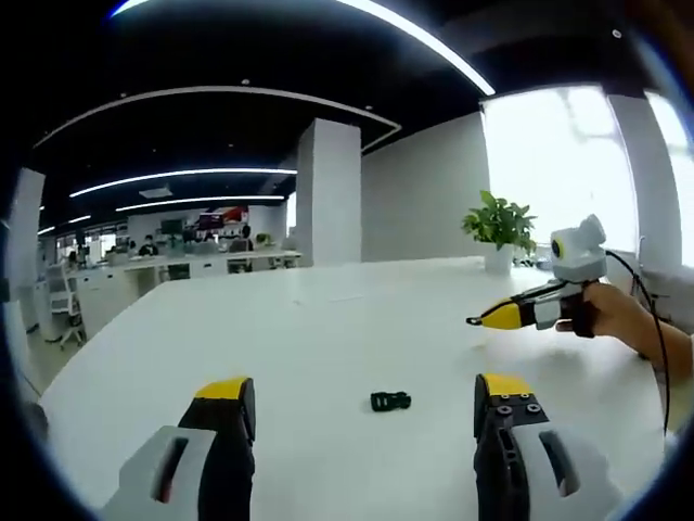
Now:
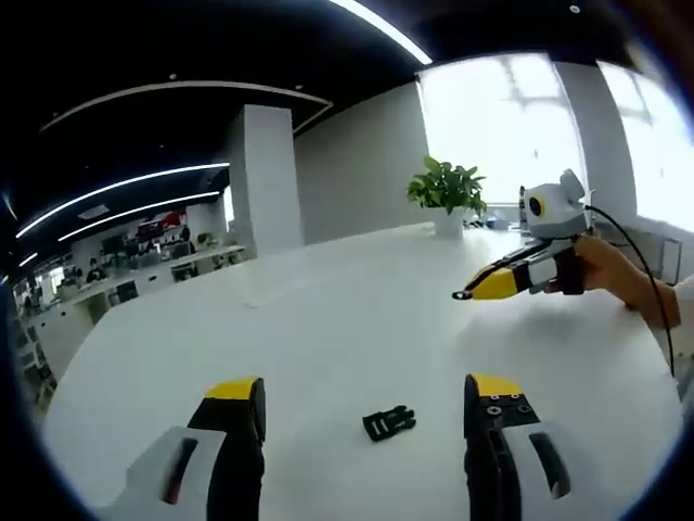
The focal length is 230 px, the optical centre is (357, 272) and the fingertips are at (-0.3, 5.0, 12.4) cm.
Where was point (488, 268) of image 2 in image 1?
[505, 301]
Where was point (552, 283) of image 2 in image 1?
[561, 324]
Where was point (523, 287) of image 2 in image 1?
[528, 322]
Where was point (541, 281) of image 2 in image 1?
[545, 320]
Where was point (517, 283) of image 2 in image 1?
[522, 318]
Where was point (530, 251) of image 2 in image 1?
[546, 290]
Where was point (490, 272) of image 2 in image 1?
[504, 305]
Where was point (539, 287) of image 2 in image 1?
[544, 325]
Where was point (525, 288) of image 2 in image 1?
[530, 323]
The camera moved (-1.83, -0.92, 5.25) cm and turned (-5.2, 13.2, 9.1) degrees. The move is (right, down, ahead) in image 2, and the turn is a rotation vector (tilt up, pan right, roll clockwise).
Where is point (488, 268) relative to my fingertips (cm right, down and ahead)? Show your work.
Match in image 1: (505, 301)
Lens distortion: too large to triangulate
Depth ≈ 21.4 cm
Right of the camera ≈ 13.8 cm
Down from the camera ≈ -0.5 cm
From the fingertips = (right, down, depth) - fingertips = (13.8, -0.5, 21.4) - (-0.3, 5.0, 12.4) = (14.1, -5.5, 9.0) cm
Between the fingers? no
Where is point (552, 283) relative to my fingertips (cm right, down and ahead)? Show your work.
Match in image 1: (561, 324)
Lens distortion: too large to triangulate
Depth ≈ 20.1 cm
Right of the camera ≈ 23.3 cm
Down from the camera ≈ 1.3 cm
From the fingertips = (right, down, depth) - fingertips = (23.3, 1.3, 20.1) - (-0.3, 5.0, 12.4) = (23.6, -3.7, 7.7) cm
Between the fingers? no
